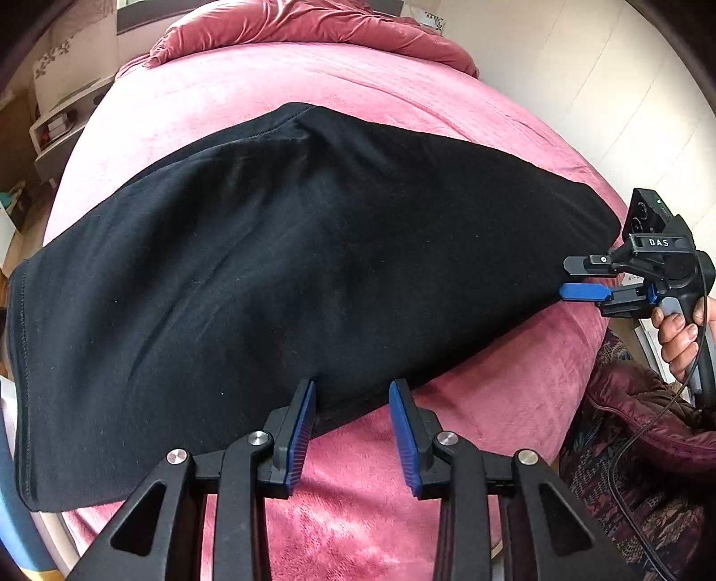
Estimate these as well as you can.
[request] which one closer to camera, the surface at (260, 454) or the pink bed near (358, 89)?
[reply] the surface at (260, 454)
[request] what depth is the pants near (313, 277) at
A rough figure will do.
[reply] 14 centimetres
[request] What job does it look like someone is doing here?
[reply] Apparently folding or laying out clothing.
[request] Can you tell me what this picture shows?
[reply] A black fabric garment lies on a pink bed, with gripper jaws in the foreground and a hand holding another gripper at the right.
[request] How much distance lies between the surface at (341, 459) and the pink bed near (358, 89), point to point? A rough figure will do.
[reply] 49 centimetres
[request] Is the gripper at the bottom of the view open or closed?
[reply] It is open, with a gap between its jaws.
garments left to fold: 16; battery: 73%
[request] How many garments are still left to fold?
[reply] 16 garments
[request] 18 centimetres — is the surface at (370, 315) closer than that to the camera?
[reply] yep
